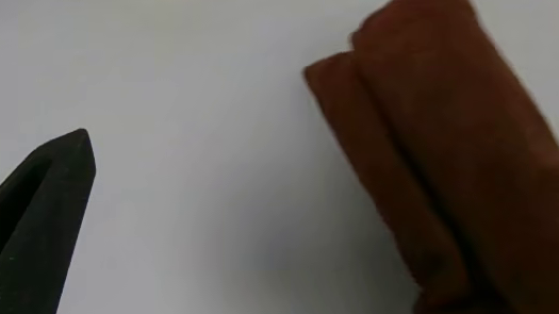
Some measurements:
What's the depth to the towel at 497,204? (Unit: cm)
=> 27.4
Check which of the point at 40,203 and the point at 467,60 is farther from the camera.
=> point at 467,60
So how far away from us is the point at 315,68 in this picture? (Unit: cm)
=> 33.4
What's the z-distance of the point at 324,198 from the camera? (Unit: cm)
=> 32.0
Range to the point at 95,260? (Unit: cm)
=> 29.4
Camera distance of the point at 36,26? (Unit: cm)
=> 33.8
Find the distance between the point at 530,279 and the camera. (Unit: cm)
=> 26.3
what's the real distance the towel at 497,204 to the point at 95,260
(Unit: cm)
=> 16.8
